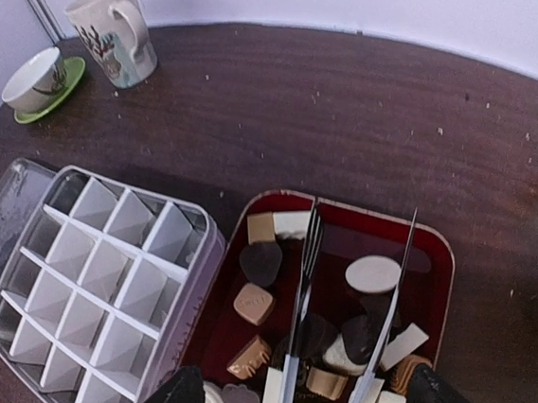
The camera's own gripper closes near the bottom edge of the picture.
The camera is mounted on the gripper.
**The white gridded box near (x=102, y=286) is how far from the camera? Reply in plain English.**
The range from the camera to the white gridded box is 21.5 cm.

**How far to go forward till I'm level with the red tray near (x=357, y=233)? Reply in plain English.**
The gripper's remaining advance to be level with the red tray is 16.3 cm.

**In this picture, the chocolate near (x=260, y=259) is left of the gripper or right? Reply in plain English.**
Measured against the claw, the chocolate near (x=260, y=259) lies left.

**How far laterally do the gripper fingers have to travel to be aligned with the white gridded box? Reply in plain English.**
The side offset from the fingertips to the white gridded box works out to 15.5 cm to the left.

**How far do I shift left or right to line up with the red tray? Reply in plain English.**
Taken left-right from the claw, the red tray is located 4.5 cm to the right.

